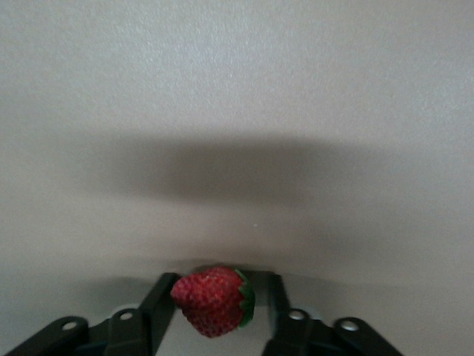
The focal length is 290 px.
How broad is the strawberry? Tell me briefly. About 32 mm across.
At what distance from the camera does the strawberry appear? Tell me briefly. Maybe 124 mm.
